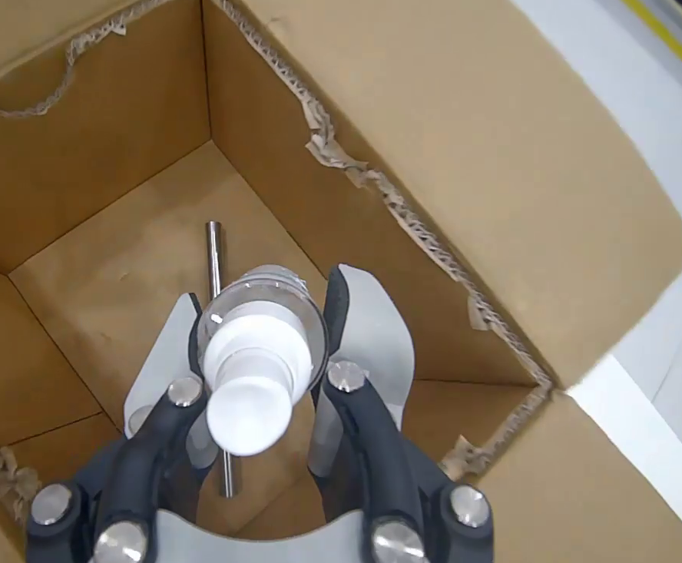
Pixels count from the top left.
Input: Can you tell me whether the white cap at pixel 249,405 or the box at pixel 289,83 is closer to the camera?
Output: the white cap
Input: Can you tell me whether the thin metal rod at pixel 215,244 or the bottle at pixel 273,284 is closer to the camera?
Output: the bottle
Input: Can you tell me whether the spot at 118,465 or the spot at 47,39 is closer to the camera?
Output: the spot at 118,465
